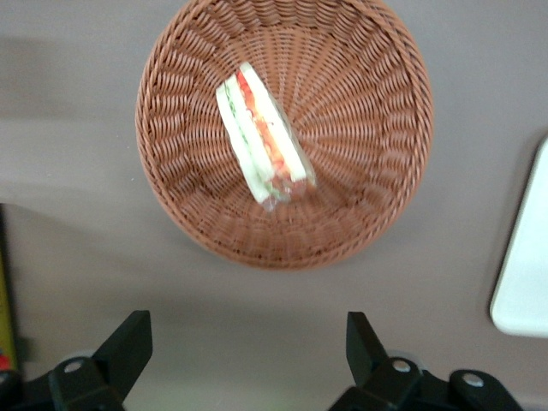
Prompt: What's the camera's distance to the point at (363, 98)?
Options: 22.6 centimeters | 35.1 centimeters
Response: 35.1 centimeters

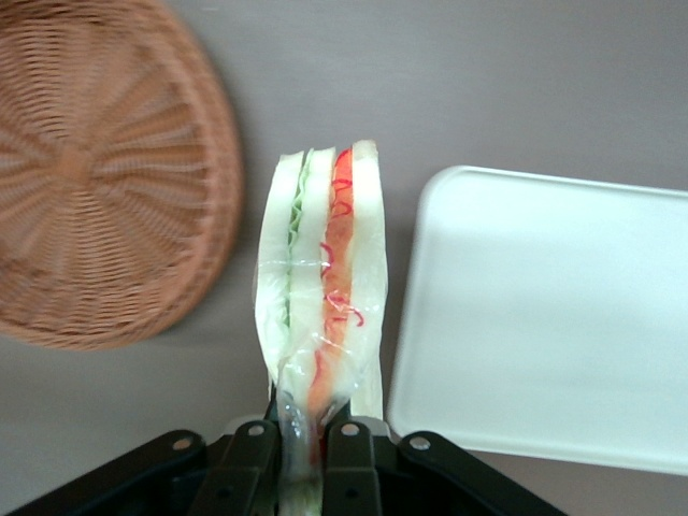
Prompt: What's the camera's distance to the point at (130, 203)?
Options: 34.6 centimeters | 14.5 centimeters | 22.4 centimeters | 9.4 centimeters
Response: 34.6 centimeters

